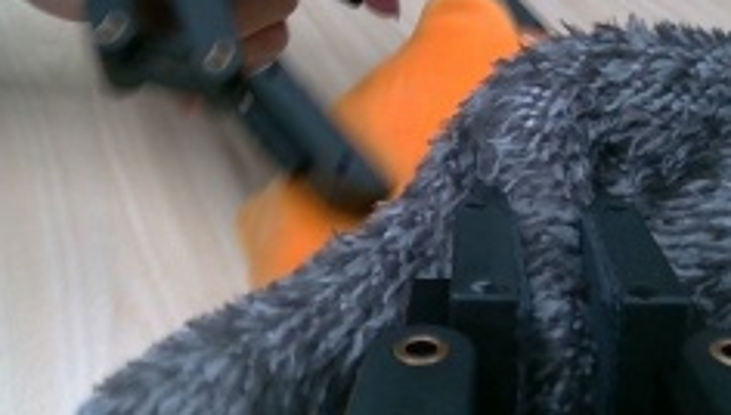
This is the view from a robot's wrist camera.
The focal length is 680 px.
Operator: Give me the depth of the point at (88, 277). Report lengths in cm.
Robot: Approximately 25.4 cm.
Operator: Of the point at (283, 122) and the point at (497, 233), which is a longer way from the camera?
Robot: The point at (283, 122).
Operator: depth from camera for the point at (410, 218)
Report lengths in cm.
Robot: Approximately 9.5 cm.
